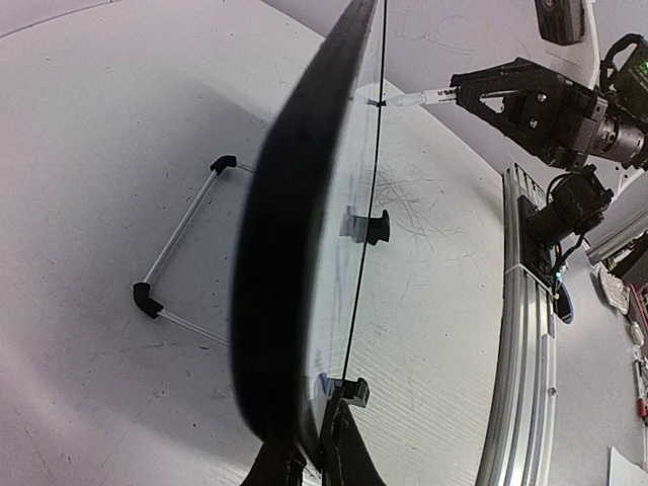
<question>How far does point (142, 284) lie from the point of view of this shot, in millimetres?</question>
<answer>205 mm from the camera.</answer>
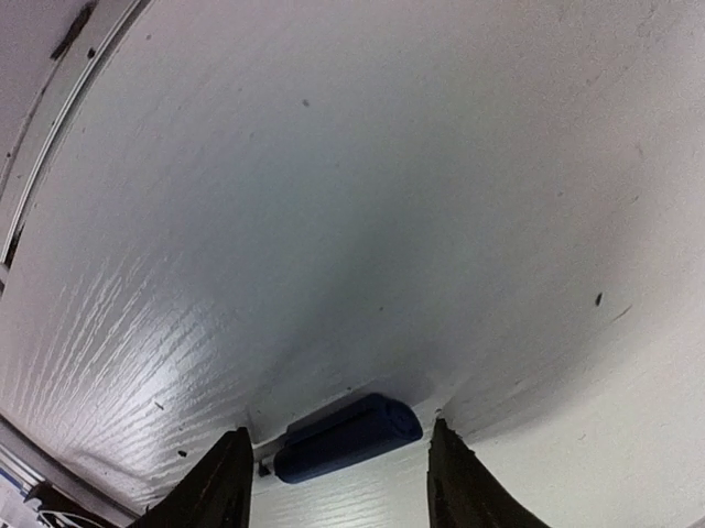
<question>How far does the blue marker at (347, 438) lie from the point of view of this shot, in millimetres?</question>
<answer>84 mm from the camera.</answer>
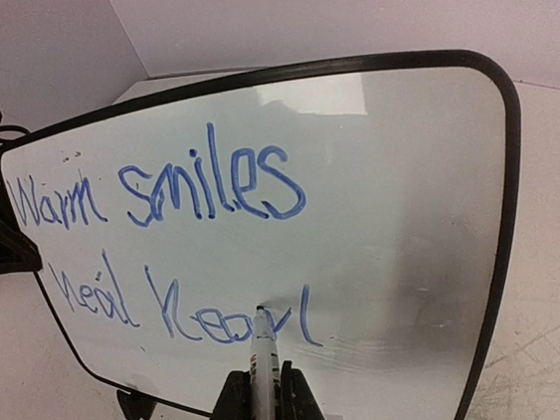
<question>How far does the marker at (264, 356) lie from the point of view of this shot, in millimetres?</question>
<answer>105 mm from the camera.</answer>
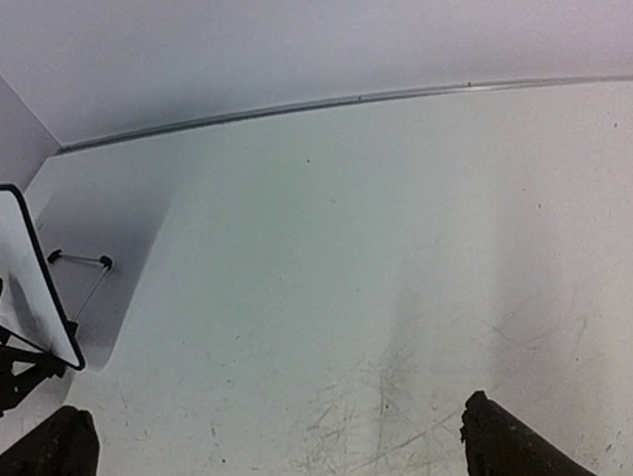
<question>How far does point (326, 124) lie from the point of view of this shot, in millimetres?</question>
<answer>566 mm from the camera.</answer>
